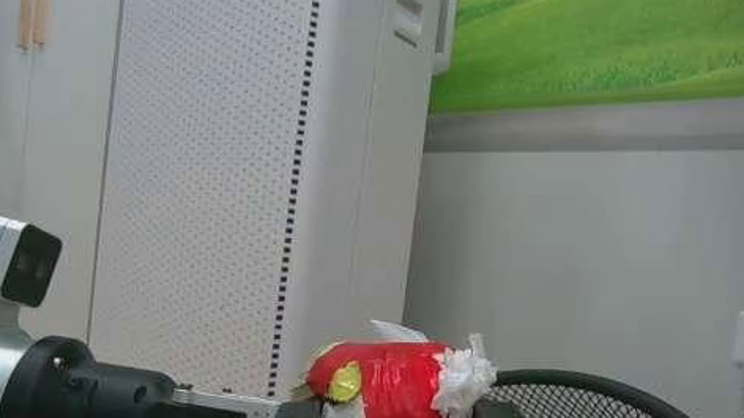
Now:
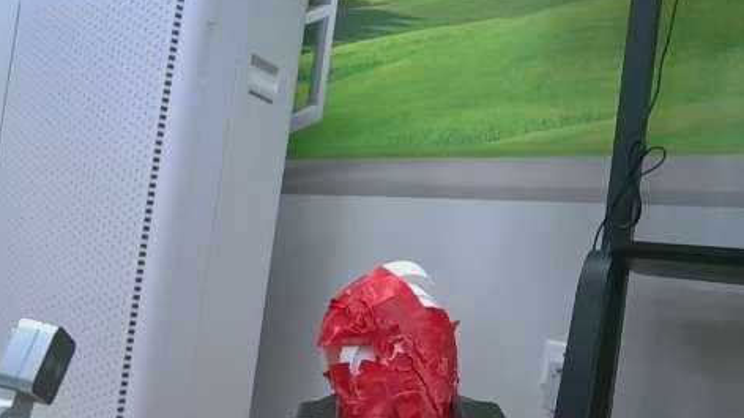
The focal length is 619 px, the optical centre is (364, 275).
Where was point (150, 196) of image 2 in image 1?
[298, 154]
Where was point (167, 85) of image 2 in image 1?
[313, 27]
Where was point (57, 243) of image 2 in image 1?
[187, 211]
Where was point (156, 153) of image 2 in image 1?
[302, 106]
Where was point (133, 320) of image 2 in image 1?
[282, 295]
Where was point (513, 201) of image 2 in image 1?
[694, 150]
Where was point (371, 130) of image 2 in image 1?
[510, 76]
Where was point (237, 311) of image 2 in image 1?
[382, 282]
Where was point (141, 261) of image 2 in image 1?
[289, 228]
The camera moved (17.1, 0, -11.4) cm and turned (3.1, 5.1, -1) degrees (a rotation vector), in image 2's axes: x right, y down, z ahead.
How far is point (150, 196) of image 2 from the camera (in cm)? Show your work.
Same point in image 1: (298, 154)
Lens distortion: small
With the camera's turn undone = (298, 154) rotated by (-3.1, -5.1, 1) degrees = (244, 185)
Parallax in x = 244 - 150 = 94 px
Pixels from centre = 244 - 364 = -120 px
Depth = (focal length · move right - pixels from centre · move ahead) / parallax = (619 · 17.1 - (-120) · (-11.4)) / 94 = (10584.9 - 1368) / 94 = 9216.9 / 94 = 98.1 cm
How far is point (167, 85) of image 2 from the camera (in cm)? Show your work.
Same point in image 1: (313, 27)
Lens distortion: small
With the camera's turn undone = (313, 27) rotated by (-3.1, -5.1, 1) degrees = (263, 61)
Parallax in x = 263 - 167 = 96 px
Pixels from centre = 263 - 364 = -101 px
Depth = (focal length · move right - pixels from centre · move ahead) / parallax = (619 · 17.1 - (-101) · (-11.4)) / 96 = (10584.9 - 1151.4) / 96 = 9433.5 / 96 = 98.3 cm
